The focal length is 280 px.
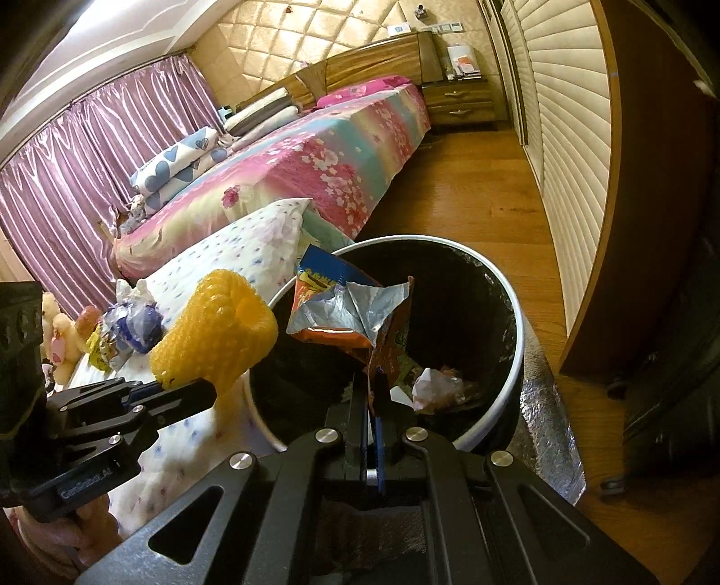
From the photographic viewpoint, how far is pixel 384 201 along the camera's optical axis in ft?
4.00

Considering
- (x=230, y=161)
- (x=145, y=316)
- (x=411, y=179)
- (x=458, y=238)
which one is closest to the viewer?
(x=145, y=316)

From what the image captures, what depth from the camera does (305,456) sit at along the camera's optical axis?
0.07 metres

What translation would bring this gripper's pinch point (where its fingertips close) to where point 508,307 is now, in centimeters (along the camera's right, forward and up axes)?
(8.5, 2.3, 3.8)

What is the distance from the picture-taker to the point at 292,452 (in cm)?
6.7

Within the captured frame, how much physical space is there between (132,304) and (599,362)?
76.0cm

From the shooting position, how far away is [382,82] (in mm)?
1409

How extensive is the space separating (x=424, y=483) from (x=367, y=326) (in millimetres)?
52

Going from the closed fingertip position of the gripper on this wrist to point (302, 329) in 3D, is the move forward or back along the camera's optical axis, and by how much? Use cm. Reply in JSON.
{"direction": "back", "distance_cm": 3.6}

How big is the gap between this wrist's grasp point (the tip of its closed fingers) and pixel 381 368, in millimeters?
32

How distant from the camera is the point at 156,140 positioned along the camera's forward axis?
1.78 meters

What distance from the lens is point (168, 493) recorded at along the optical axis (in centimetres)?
11.7

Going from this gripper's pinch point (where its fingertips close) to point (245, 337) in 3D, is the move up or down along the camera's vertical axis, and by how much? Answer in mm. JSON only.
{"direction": "up", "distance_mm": 22}

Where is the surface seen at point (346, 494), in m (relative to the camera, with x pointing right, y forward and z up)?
(-0.005, 0.064, -0.050)

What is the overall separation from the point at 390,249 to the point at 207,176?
126.6 centimetres

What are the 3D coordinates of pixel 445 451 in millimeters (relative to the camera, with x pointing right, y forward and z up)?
(22, 67, -39)

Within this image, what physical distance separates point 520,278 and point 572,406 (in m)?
0.40

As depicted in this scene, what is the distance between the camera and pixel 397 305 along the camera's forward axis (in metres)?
0.10

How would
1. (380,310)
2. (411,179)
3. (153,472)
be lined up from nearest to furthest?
(380,310) < (153,472) < (411,179)

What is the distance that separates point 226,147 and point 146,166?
587 mm

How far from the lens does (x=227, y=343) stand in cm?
12.7

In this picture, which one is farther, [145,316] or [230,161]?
[230,161]

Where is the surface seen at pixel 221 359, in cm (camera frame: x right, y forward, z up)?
(-7.2, 12.5, -2.5)

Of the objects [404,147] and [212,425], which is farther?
[404,147]

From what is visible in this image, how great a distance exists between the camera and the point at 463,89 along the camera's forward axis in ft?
4.67

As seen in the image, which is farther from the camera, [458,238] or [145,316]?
[458,238]

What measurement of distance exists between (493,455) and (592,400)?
577 mm
